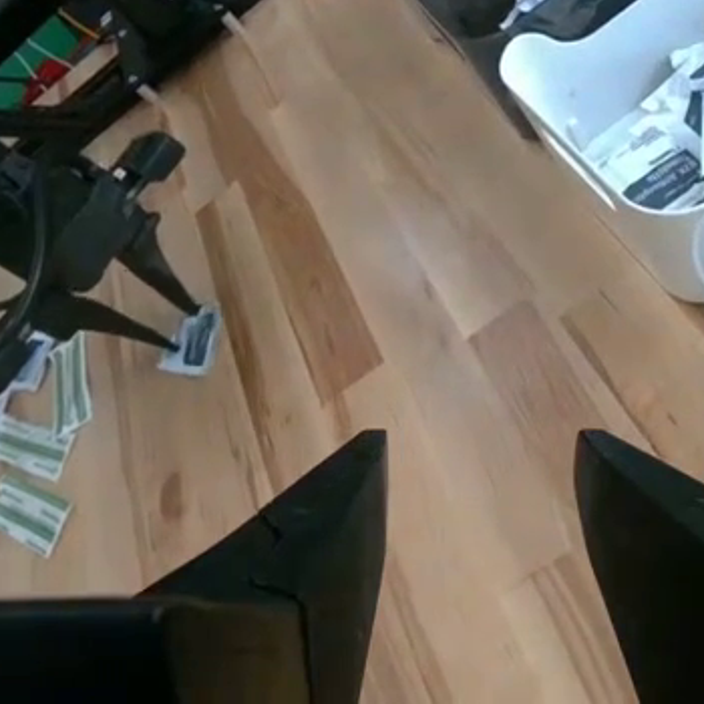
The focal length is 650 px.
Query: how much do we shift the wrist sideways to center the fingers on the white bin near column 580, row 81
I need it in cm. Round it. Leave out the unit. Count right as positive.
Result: +7
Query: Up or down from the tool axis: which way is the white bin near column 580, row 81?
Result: up
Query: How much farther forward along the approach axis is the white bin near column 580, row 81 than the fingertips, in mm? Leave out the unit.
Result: 252
